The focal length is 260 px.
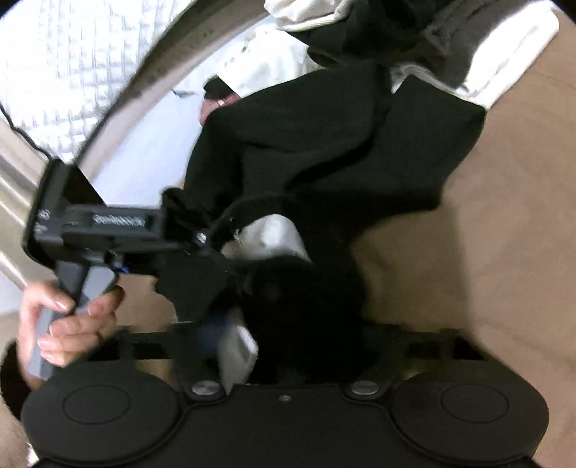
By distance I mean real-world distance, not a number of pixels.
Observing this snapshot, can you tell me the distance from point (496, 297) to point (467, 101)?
0.137m

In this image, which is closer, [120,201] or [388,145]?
[388,145]

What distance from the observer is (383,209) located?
16.8cm

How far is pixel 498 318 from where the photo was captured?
103mm

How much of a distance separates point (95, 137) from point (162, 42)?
369mm

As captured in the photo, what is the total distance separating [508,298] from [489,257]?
0.090 ft

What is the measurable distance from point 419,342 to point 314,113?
0.553 ft

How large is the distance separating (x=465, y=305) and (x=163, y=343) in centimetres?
14.4

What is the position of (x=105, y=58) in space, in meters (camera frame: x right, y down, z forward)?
(-0.495, -0.538, 0.477)

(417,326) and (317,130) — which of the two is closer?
(417,326)

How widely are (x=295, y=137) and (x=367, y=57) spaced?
0.513 feet

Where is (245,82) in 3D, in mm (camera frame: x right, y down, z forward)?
(-78, -347, 471)

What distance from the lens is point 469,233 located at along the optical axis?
0.446 feet

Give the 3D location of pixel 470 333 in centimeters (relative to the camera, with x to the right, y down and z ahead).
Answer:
(9.7, 4.3, 11.0)

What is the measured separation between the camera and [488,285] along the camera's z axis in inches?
4.53

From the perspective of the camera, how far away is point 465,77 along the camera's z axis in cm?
15.1

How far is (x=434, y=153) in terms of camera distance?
0.153 m

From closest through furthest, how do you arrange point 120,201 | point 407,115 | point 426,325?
point 426,325
point 407,115
point 120,201

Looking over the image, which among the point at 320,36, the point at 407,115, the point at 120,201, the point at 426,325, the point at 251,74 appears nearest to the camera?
the point at 426,325

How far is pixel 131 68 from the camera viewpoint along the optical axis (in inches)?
20.61

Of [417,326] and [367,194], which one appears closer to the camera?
[417,326]

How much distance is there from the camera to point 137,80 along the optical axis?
58.9 centimetres

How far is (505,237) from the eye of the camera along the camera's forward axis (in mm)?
118
